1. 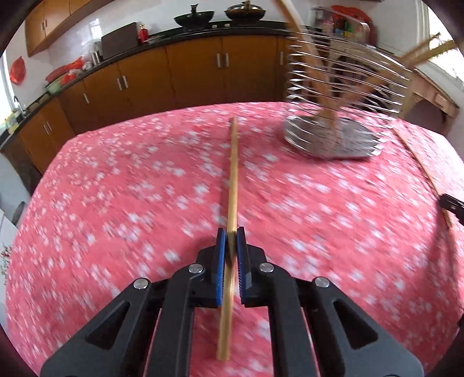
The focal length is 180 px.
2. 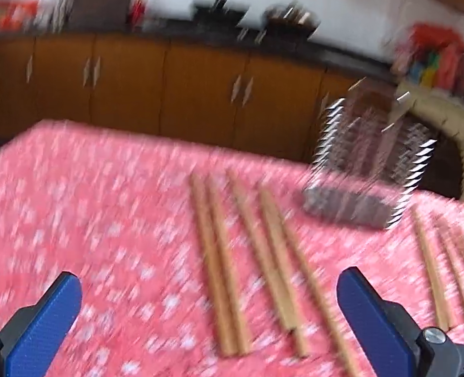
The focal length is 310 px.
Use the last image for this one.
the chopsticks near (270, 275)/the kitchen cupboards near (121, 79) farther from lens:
kitchen cupboards
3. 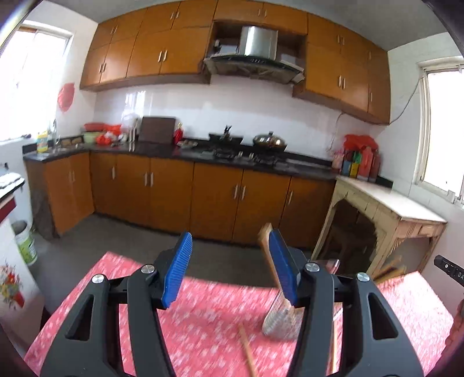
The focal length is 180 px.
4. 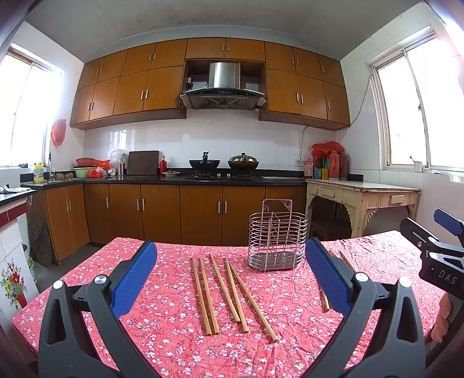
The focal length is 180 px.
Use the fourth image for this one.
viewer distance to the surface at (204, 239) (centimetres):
156.6
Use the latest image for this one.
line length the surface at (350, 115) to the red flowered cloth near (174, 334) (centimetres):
245.1
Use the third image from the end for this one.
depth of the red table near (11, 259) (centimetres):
21.5
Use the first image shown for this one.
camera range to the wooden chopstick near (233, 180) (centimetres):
15.9
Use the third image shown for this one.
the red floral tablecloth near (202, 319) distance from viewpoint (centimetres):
29.4
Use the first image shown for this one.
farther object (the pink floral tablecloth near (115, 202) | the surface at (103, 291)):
pink floral tablecloth near (115, 202)
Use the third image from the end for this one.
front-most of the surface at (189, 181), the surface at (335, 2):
surface at (189, 181)
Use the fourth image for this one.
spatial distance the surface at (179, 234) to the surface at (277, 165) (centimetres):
136.3
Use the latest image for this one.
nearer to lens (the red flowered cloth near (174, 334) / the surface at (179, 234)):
red flowered cloth near (174, 334)
